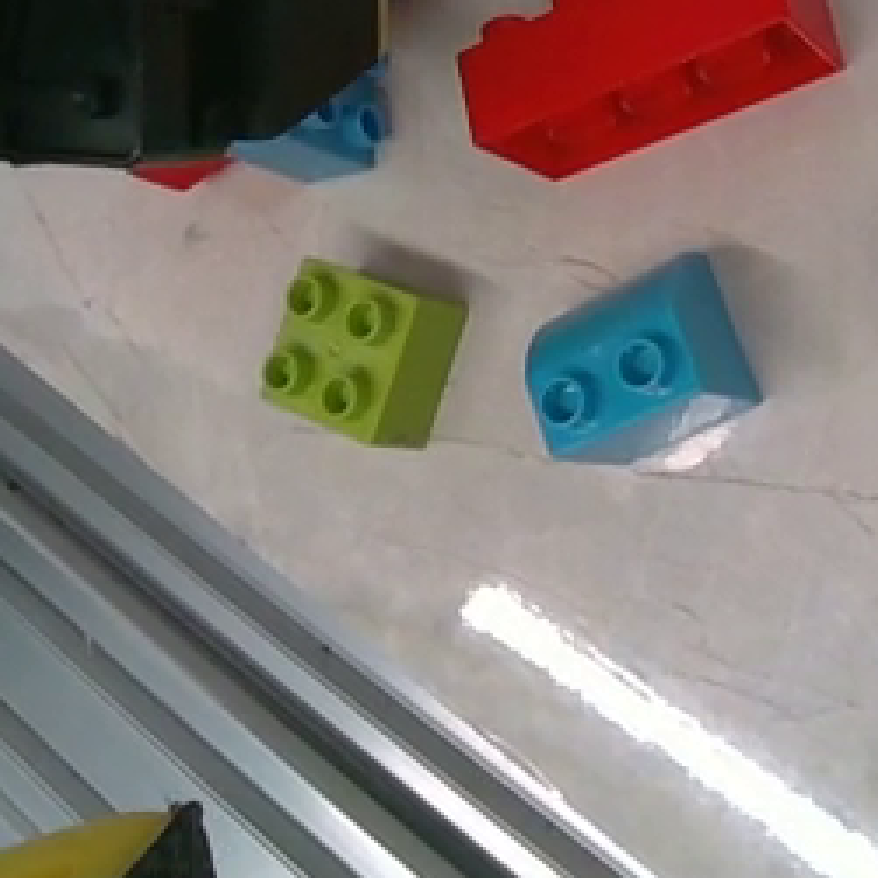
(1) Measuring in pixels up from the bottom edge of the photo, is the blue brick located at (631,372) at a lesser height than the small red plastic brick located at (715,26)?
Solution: Yes.
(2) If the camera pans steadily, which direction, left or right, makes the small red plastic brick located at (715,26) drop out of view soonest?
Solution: Left.
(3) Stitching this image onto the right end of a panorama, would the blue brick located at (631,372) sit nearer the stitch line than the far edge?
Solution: No.
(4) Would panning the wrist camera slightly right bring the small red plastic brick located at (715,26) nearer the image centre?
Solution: Yes.
